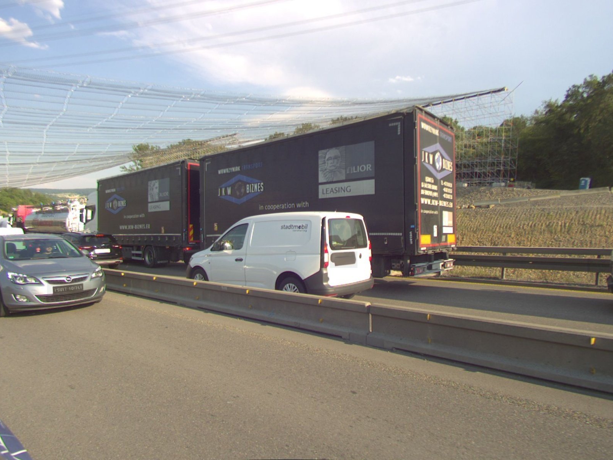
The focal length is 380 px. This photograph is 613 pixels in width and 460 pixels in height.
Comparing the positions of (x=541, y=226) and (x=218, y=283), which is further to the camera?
(x=541, y=226)

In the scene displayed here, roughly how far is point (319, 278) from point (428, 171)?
12.7 feet

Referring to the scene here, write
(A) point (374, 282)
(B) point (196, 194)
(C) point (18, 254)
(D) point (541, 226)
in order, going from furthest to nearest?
(D) point (541, 226) → (B) point (196, 194) → (C) point (18, 254) → (A) point (374, 282)

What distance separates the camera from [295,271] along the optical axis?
663 centimetres

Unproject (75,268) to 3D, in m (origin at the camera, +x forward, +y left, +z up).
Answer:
(8.24, 5.11, -0.83)

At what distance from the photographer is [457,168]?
10221 millimetres

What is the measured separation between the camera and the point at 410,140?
8.35 meters

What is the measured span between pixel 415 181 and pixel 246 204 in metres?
5.28

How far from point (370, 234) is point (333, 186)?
257 centimetres

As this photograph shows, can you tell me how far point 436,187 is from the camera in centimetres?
907

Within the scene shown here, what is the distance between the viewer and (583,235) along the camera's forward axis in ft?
174

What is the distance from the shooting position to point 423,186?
333 inches

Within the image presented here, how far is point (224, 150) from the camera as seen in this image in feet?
39.9

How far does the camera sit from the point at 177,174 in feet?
44.6

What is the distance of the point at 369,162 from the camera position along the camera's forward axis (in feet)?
29.4

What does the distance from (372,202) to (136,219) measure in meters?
11.1

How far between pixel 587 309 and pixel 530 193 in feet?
234

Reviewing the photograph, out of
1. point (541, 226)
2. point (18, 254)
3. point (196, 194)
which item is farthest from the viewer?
point (541, 226)

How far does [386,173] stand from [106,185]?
14.6 metres

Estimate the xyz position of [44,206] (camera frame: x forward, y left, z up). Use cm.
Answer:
(2588, 1826, 156)

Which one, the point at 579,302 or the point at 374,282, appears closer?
the point at 374,282

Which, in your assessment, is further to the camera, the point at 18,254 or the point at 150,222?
the point at 150,222

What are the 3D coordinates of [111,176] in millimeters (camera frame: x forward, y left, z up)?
(17359, 9048, 2402)
